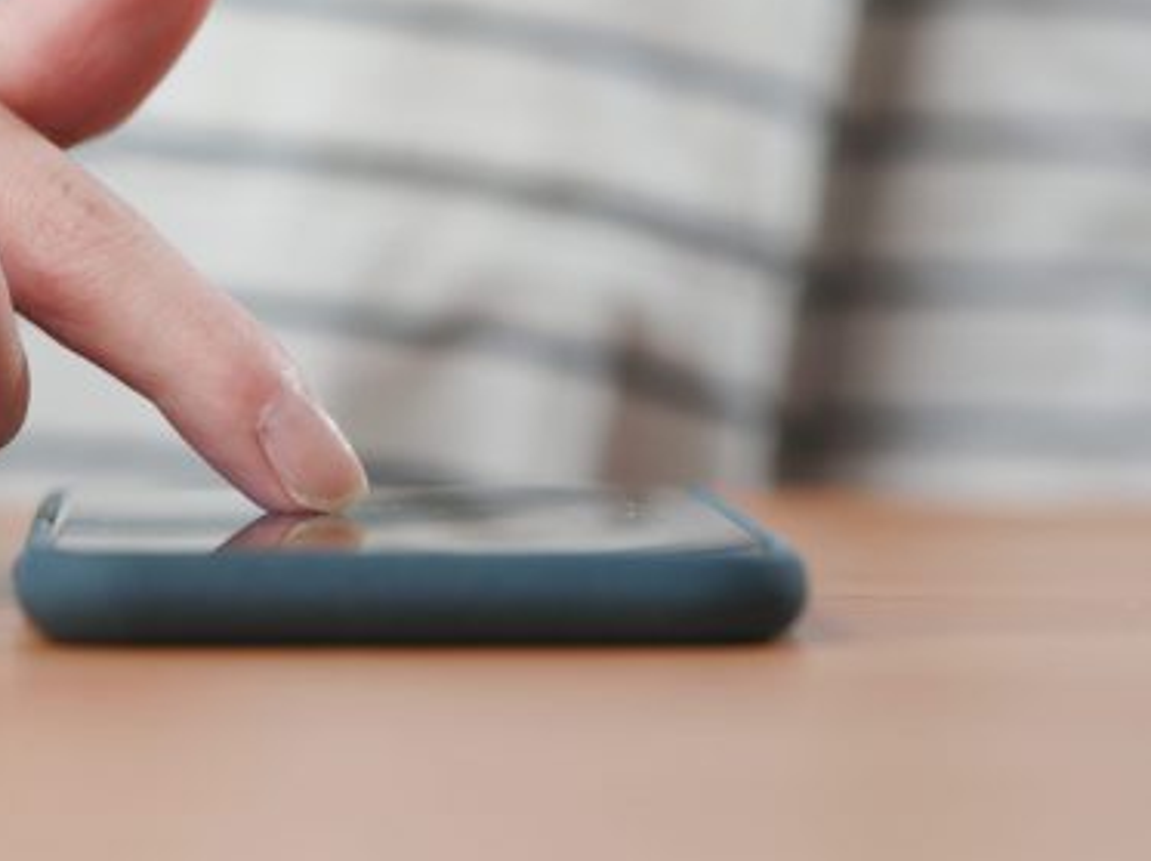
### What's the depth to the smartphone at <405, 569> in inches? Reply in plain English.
It's roughly 14.7 in from the lens.

